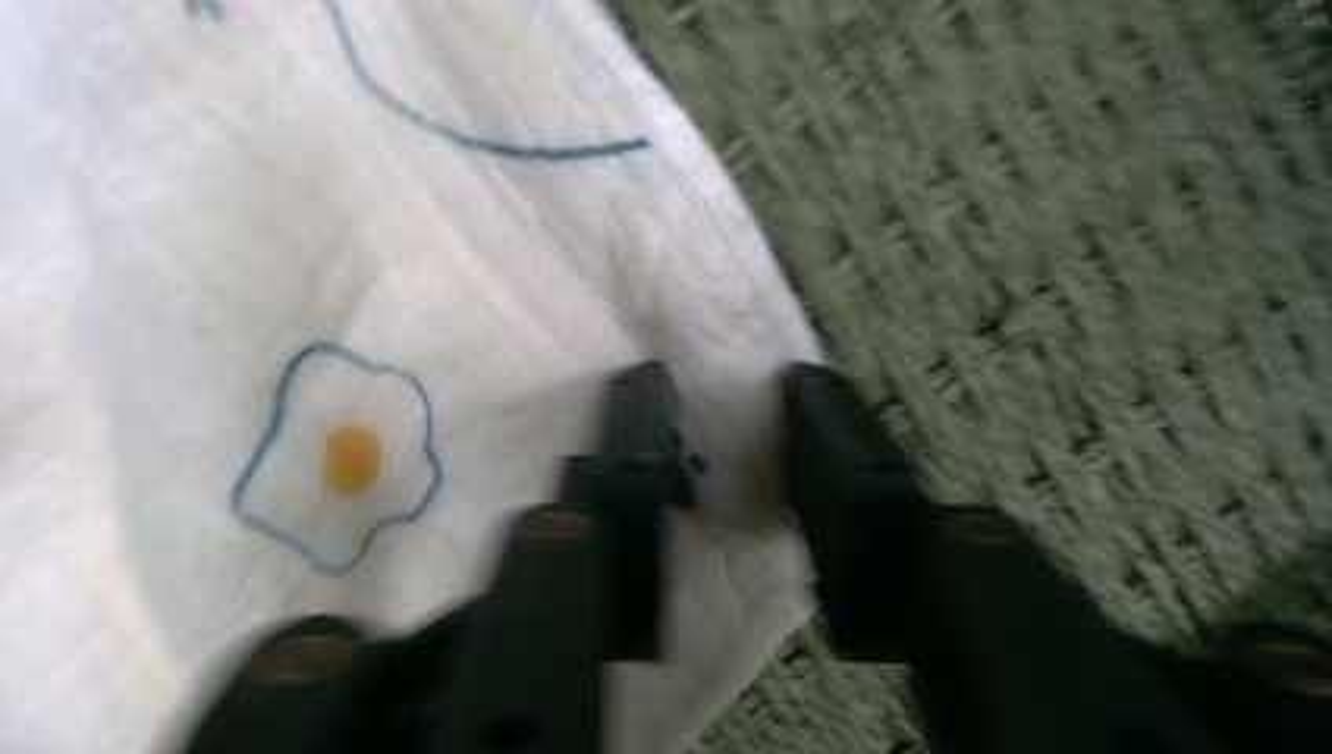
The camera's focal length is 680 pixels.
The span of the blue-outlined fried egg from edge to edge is 2.5cm.
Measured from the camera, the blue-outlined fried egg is 9.8cm away.
